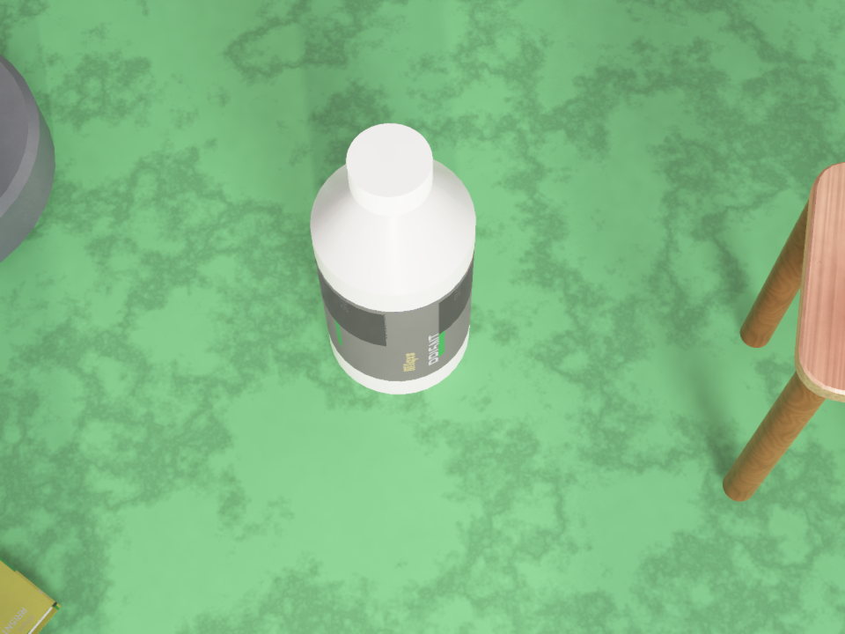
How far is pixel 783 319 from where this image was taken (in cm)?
57.8

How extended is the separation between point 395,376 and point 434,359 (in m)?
0.019

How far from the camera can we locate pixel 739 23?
64.7 centimetres

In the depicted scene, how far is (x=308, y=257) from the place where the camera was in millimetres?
593

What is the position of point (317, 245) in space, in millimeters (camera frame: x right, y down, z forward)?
(-39, -27, 482)

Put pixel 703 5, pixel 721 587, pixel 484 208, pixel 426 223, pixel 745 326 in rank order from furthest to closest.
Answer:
pixel 703 5
pixel 484 208
pixel 745 326
pixel 721 587
pixel 426 223

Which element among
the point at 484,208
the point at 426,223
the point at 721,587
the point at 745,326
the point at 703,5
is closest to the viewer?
the point at 426,223

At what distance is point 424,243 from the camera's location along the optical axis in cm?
46.6

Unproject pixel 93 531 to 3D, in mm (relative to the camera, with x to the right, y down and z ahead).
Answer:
(-138, 90, 540)

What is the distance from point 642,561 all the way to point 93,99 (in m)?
0.341

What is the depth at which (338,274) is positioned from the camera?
47.7 centimetres

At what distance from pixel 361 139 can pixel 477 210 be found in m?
0.159

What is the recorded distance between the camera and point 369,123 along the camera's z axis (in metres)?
0.624

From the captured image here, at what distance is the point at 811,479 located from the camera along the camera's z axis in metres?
0.547

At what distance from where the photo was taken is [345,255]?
472 mm

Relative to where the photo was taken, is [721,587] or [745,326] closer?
[721,587]

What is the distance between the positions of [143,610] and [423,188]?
214 mm

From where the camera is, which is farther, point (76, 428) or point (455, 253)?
point (76, 428)

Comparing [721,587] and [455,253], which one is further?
[721,587]

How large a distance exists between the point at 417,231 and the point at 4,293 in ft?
0.742

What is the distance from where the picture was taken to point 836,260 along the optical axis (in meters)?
0.442

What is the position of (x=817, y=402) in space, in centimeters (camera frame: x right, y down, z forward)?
(13.4, 2.9, 43.9)

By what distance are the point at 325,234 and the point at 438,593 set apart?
15.8cm
